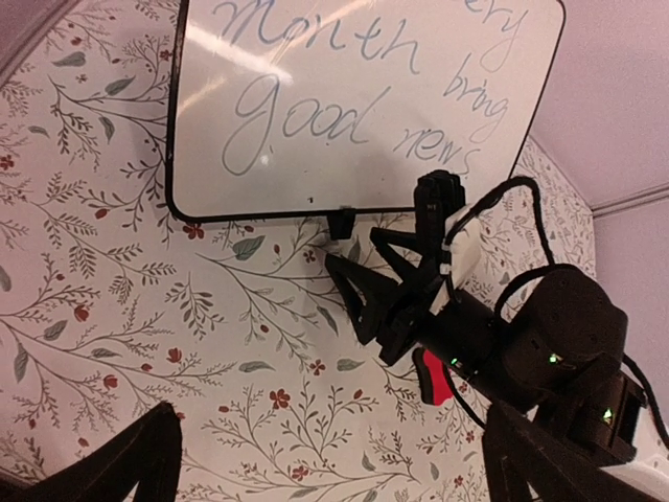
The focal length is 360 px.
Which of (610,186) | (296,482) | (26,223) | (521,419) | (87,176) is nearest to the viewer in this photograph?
(521,419)

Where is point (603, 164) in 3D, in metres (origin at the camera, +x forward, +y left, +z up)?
(0.670, -0.655, 0.196)

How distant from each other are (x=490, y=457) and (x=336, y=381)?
248mm

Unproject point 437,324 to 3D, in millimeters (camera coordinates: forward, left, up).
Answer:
(253, -79, -58)

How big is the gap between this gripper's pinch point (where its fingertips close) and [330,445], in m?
0.250

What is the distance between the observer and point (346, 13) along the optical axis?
222 mm

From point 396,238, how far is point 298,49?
0.178 m

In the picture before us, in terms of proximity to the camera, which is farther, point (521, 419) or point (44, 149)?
point (44, 149)

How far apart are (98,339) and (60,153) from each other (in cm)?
15.6

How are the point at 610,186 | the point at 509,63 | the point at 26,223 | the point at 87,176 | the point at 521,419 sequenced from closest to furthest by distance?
the point at 521,419, the point at 26,223, the point at 87,176, the point at 509,63, the point at 610,186

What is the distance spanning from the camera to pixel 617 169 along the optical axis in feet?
2.184

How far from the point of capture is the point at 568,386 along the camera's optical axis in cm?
17.9

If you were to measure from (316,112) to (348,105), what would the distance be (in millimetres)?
29

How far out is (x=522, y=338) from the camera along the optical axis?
186 mm

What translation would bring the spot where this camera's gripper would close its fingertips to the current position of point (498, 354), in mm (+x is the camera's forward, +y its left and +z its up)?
(127, -115, -23)

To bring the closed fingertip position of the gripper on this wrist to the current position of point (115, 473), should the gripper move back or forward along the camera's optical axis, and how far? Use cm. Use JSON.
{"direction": "back", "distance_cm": 3.6}

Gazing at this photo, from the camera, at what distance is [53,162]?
0.227m

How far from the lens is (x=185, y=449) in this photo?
0.785ft

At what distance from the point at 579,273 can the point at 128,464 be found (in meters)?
0.241

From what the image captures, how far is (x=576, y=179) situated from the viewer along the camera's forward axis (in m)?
0.746

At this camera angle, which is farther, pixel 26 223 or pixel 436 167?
pixel 436 167

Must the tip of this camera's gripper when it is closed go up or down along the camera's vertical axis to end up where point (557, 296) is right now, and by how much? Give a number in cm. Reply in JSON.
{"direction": "up", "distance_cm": 2.2}

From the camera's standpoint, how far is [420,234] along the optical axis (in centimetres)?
23.2

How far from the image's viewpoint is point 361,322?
11.15 inches

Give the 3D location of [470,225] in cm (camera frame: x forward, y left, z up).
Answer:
(23.4, -9.7, 1.4)

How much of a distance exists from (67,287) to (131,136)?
0.137 meters

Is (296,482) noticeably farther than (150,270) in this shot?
Yes
